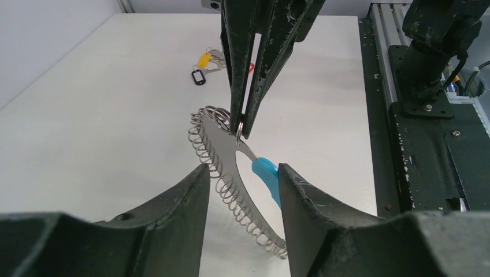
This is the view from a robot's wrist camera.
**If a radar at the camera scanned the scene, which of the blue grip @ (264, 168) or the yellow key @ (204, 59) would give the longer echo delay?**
the yellow key

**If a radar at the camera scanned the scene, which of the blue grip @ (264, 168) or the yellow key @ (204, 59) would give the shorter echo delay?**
the blue grip

